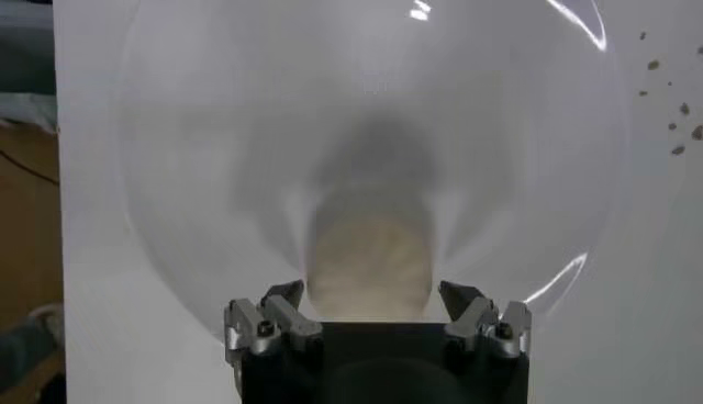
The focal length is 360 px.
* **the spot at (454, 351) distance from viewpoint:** 0.149 m
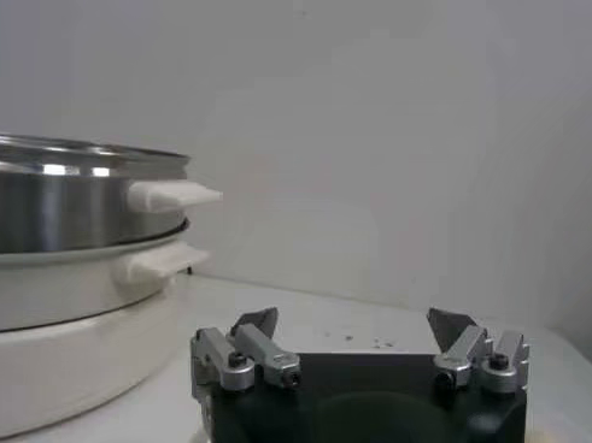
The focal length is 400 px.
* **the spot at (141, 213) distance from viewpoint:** 0.348 m
